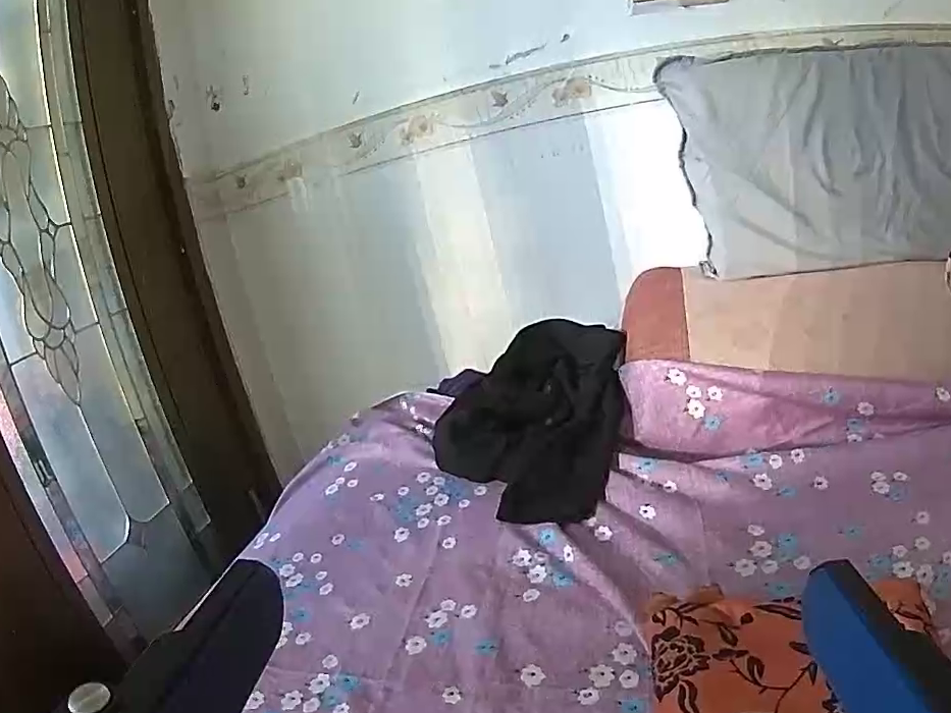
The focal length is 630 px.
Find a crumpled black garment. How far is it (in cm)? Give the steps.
Position in the image: (540, 420)
Opposite edges: (449, 406), (624, 436)
Size in pixels = sqrt((624 - 449)**2 + (436 - 406)**2) = 178 px
True size ~ 23.9 cm
Distance = focal length * true size / size in pixels = 630 * 23.9 / 178 = 84.6 cm
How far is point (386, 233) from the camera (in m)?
1.157
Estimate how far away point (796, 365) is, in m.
0.794
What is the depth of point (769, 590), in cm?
55.9
